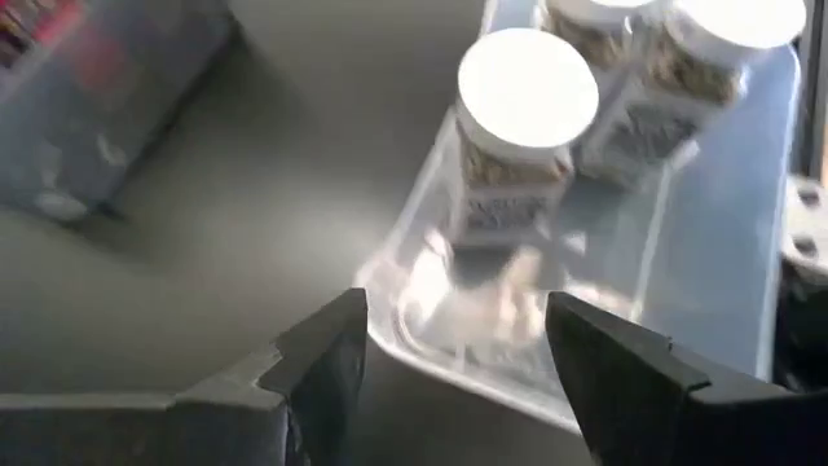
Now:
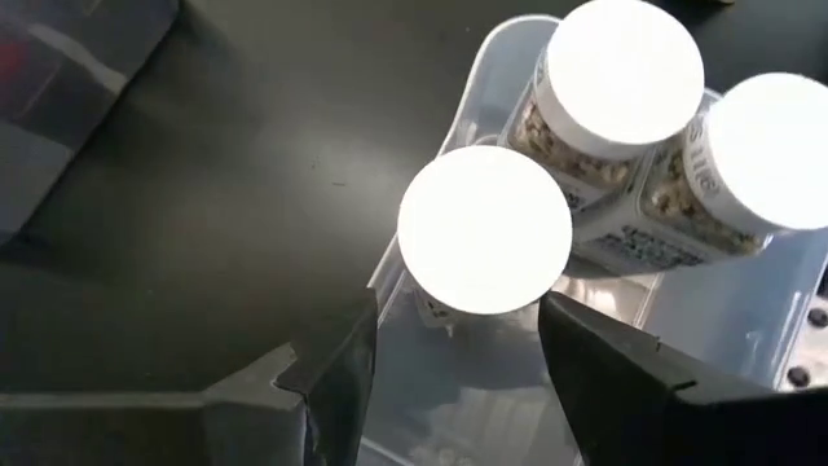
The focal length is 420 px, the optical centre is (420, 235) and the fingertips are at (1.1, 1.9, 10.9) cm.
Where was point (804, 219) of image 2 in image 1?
[766, 38]
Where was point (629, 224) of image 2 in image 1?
[633, 104]
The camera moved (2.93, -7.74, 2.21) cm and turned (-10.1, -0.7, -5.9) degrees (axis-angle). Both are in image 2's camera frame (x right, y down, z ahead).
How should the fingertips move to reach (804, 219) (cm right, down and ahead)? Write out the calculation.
Match in image 1: (766, 38)
Lens distortion: small
With the camera's turn undone = (766, 38) rotated by (10.1, 0.7, 5.9) degrees = (835, -21)
Parallax in y = -21 - 219 = -240 px
Pixels from centre = -21 - 235 = -256 px
Depth = (focal length × move down - pixels from centre × move ahead) / parallax = (420 × (-7.74) - (-256) × 2.21) / (-240) = (-3250.8 - (-565.76)) / (-240) = -2685.04 / (-240) = 11.2 cm
Right of the camera ≈ 10.4 cm
Down from the camera ≈ -0.4 cm
From the fingertips = (right, down, depth) - fingertips = (10.4, -0.4, 11.2) - (1.1, 1.9, 10.9) = (9.3, -2.3, 0.3) cm
If I closed now, would that point be between the fingertips? no
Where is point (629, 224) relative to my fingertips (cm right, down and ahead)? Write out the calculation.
Match in image 1: (633, 104)
Lens distortion: small
With the camera's turn undone = (633, 104) rotated by (10.1, 0.7, 5.9) degrees = (672, 42)
Parallax in y = 42 - 224 = -182 px
Pixels from centre = 42 - 235 = -193 px
Depth = (focal length × move down - pixels from centre × move ahead) / parallax = (420 × (-7.74) - (-193) × 2.21) / (-182) = (-3250.8 - (-426.53)) / (-182) = -2824.27 / (-182) = 15.5 cm
Right of the camera = (x - centre x) × depth / focal length = (629 - 420) × 15.5 / 420 = 7.7 cm
Down from the camera = (y - centre y) × depth / focal length = (224 - 235) × 15.5 / 420 = -0.4 cm
From the fingertips = (right, down, depth) - fingertips = (7.7, -0.4, 15.5) - (1.1, 1.9, 10.9) = (6.6, -2.3, 4.6) cm
If I closed now, would that point be between the fingertips? no
